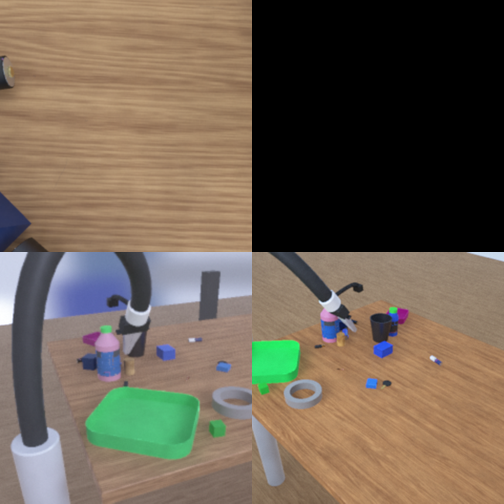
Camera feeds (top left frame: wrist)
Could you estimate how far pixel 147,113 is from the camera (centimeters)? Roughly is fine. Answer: Around 18 centimeters.
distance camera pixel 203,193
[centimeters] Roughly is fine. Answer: Depth: 17 centimeters.
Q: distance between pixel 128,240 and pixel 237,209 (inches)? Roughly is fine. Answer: roughly 2 inches
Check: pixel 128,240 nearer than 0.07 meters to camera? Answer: Nope.
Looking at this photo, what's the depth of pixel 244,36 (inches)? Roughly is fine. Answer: Its depth is about 7 inches.
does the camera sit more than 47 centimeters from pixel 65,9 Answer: Nope.
